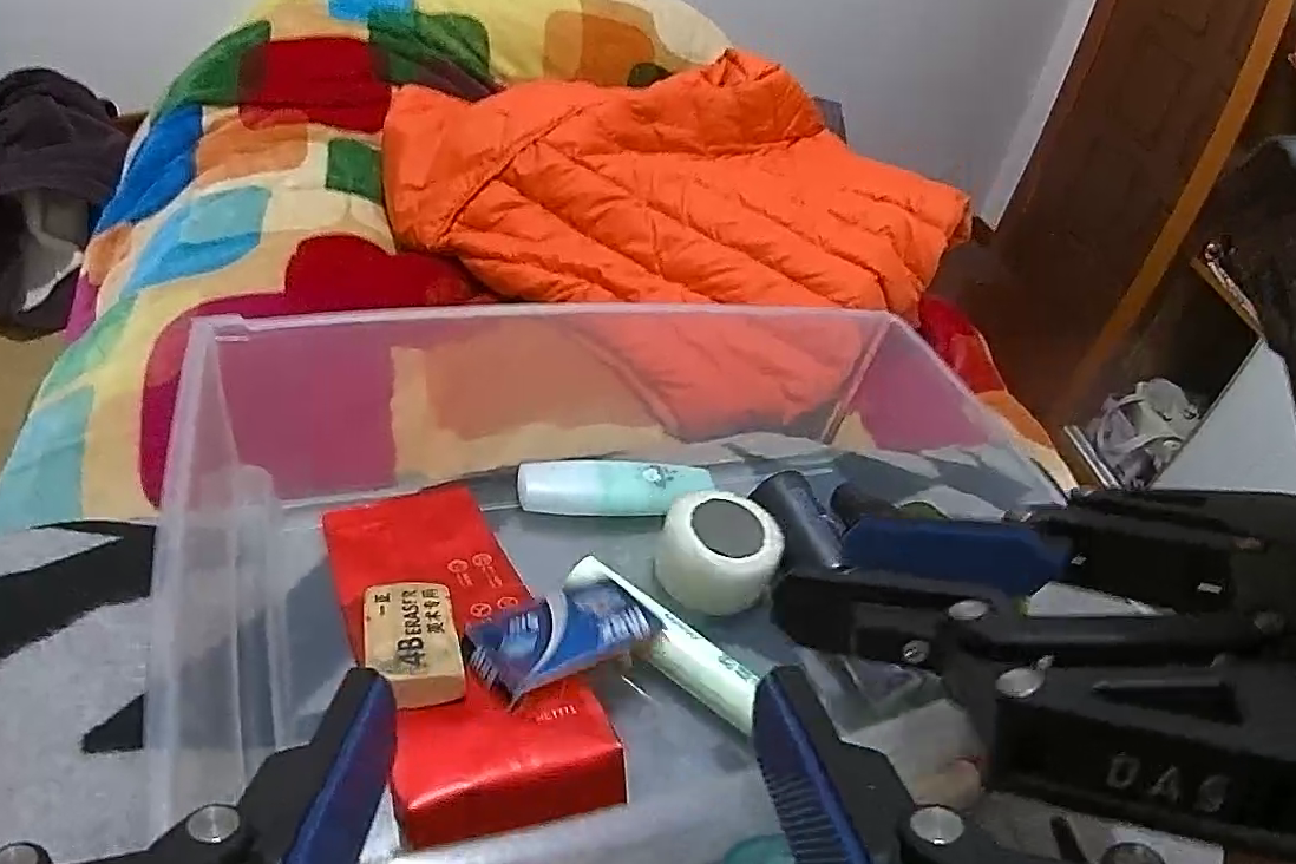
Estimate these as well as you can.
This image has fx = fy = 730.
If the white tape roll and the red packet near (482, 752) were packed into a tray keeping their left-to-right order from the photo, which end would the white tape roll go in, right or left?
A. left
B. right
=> B
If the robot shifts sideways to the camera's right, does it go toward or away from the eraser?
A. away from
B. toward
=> A
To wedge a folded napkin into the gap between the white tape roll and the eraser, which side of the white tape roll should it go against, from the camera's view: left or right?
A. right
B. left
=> B
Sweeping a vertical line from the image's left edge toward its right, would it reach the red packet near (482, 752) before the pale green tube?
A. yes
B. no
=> A
